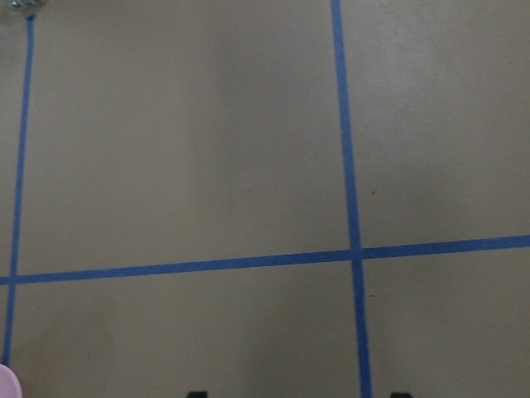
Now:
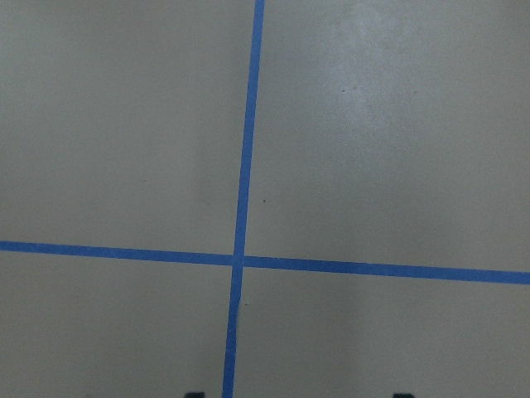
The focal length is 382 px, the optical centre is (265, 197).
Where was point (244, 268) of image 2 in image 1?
[363, 260]
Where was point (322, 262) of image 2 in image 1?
[443, 245]
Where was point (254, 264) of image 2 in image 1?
[373, 255]
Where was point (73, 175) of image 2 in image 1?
[179, 193]
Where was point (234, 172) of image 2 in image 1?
[338, 169]
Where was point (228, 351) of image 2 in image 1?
[360, 344]
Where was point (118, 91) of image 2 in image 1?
[211, 109]
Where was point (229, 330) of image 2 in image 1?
[358, 323]
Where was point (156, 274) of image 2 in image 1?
[276, 276]
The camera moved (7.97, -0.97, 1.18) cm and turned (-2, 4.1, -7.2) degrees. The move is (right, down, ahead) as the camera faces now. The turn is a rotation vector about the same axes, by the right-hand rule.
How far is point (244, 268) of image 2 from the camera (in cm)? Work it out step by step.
Match in image 1: (363, 260)
Lens distortion: small
Without the rotation = (363, 260) rotated by (2, -4.1, 7.2) degrees = (326, 255)
Shift in x = 326 - 244 = 82 px
Pixels from centre = 326 - 265 = 61 px
Depth = (focal length * move right - pixels from centre * move ahead) / shift = (382 * 7.97 - 61 * 1.18) / 82 = (3044.54 - 71.98) / 82 = 2972.56 / 82 = 36.3 cm
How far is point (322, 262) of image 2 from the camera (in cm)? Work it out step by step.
Match in image 1: (443, 245)
Lens distortion: small
Without the rotation = (443, 245) rotated by (2, -4.1, 7.2) degrees = (404, 250)
Shift in x = 404 - 322 = 82 px
Pixels from centre = 404 - 265 = 139 px
Depth = (focal length * move right - pixels from centre * move ahead) / shift = (382 * 7.97 - 139 * 1.18) / 82 = (3044.54 - 164.02) / 82 = 2880.52 / 82 = 35.1 cm
